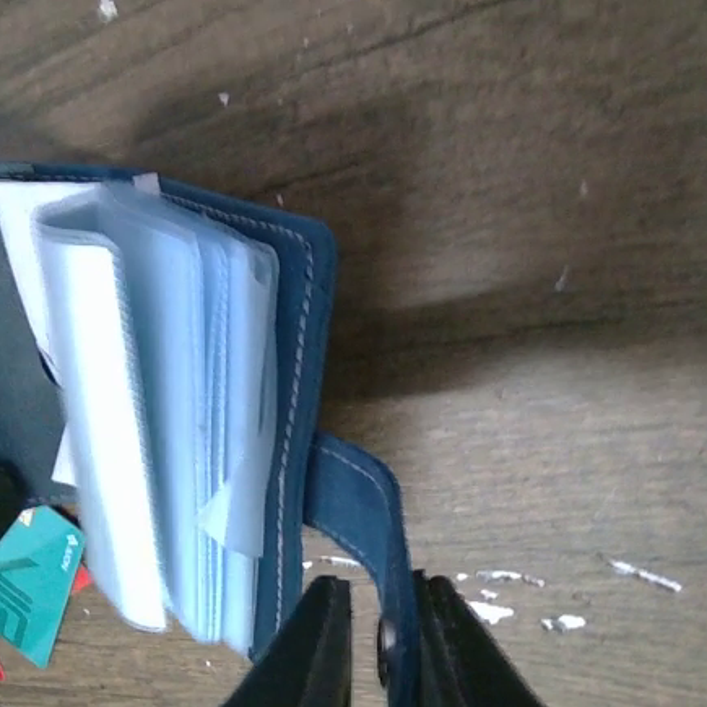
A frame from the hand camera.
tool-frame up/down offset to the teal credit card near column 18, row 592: 101 millimeters down
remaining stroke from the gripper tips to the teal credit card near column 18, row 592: 110 millimeters
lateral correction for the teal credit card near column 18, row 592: left
